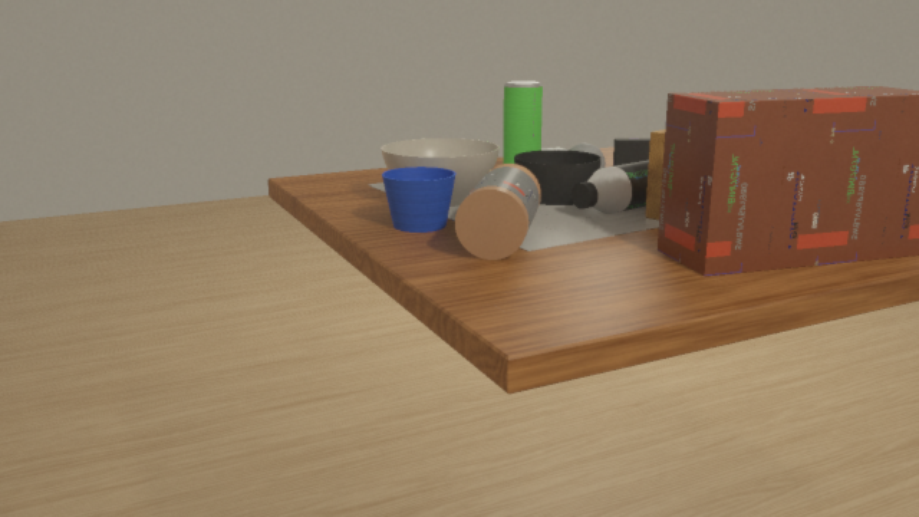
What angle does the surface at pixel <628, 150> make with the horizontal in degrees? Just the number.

90

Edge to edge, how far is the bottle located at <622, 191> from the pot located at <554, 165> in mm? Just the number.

18

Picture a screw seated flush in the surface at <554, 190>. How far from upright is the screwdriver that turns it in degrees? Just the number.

76

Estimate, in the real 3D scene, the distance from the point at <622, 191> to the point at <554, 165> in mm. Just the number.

92

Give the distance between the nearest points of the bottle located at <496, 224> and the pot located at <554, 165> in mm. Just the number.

39

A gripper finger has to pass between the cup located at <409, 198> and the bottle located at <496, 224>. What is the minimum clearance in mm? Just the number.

26

